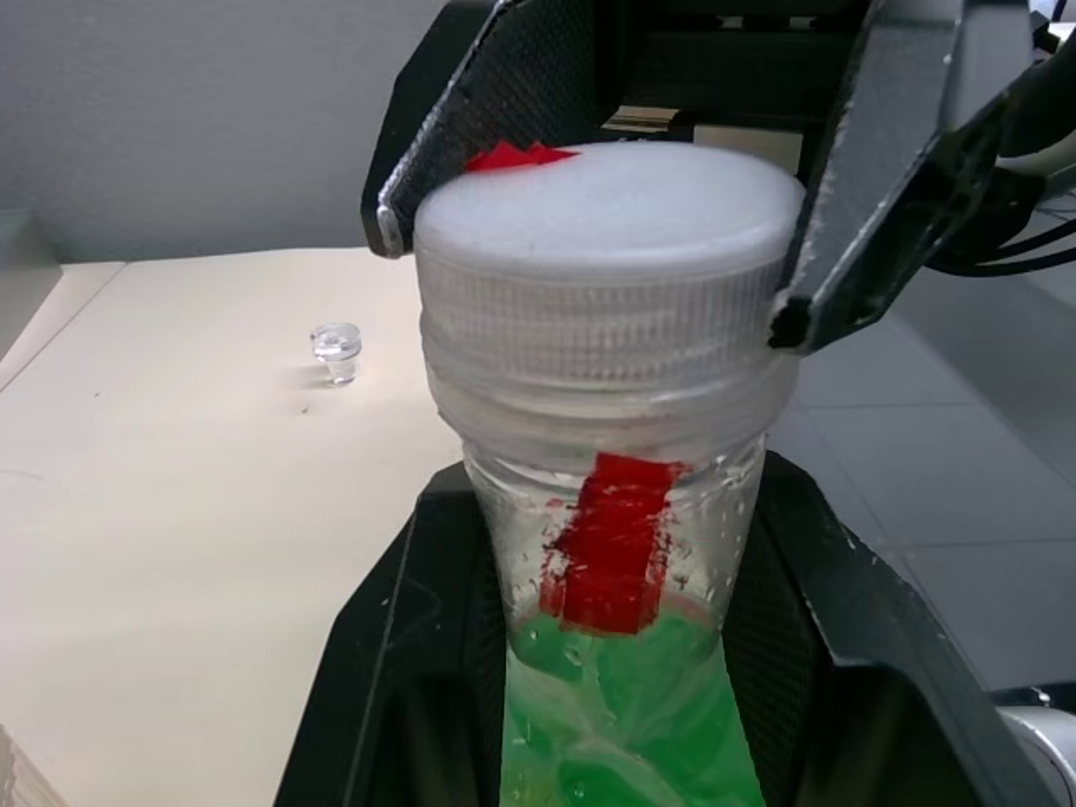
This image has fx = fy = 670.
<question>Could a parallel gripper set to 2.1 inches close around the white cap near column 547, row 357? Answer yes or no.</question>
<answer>yes</answer>
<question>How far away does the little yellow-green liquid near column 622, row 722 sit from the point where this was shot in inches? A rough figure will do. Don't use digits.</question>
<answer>three inches</answer>
